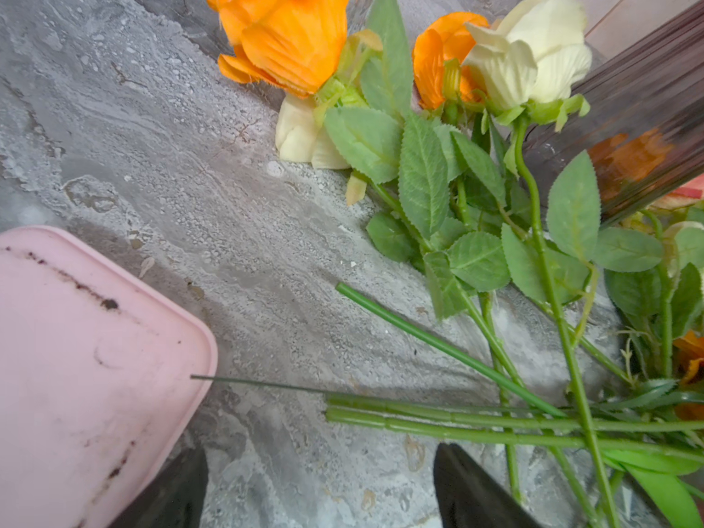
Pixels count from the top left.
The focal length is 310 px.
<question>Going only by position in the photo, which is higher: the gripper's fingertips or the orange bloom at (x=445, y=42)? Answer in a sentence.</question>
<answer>In the photo, the orange bloom at (x=445, y=42) appears higher than the gripper's fingertips.</answer>
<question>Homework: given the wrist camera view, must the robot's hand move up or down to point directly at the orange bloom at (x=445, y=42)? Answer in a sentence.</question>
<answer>I'd say up.</answer>
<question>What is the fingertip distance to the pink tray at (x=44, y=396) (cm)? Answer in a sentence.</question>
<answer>Distance is 8.7 cm.</answer>
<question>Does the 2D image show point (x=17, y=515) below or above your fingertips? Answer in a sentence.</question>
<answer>Point (x=17, y=515) appears below the fingertips in the 2D image.</answer>
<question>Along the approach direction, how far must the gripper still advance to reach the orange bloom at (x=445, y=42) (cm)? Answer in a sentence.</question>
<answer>It's 19.0 cm.</answer>
